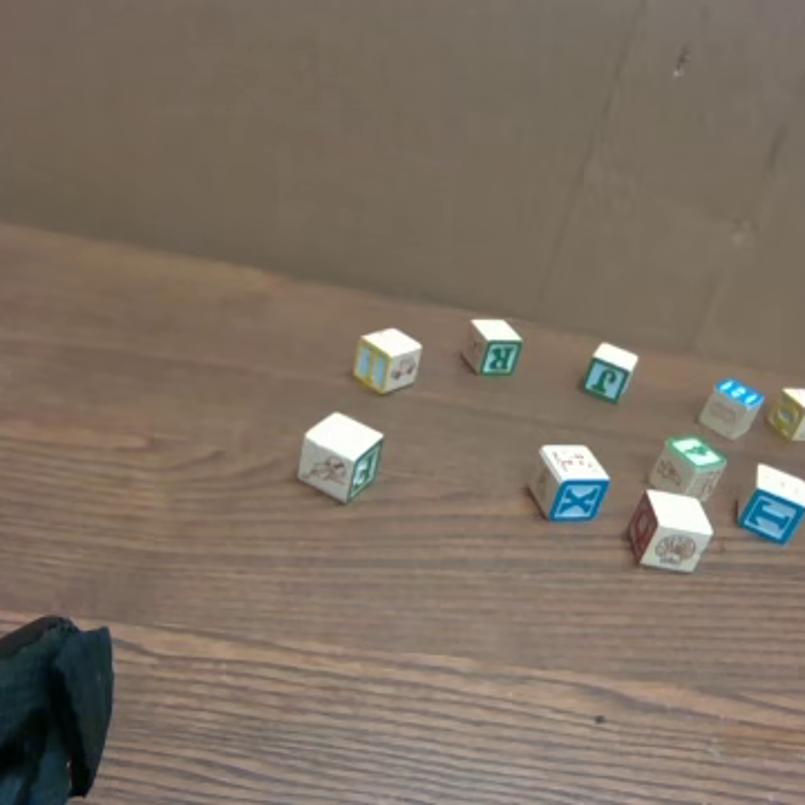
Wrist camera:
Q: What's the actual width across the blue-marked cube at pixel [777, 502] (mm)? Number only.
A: 31
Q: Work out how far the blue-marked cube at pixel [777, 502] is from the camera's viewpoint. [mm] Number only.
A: 422
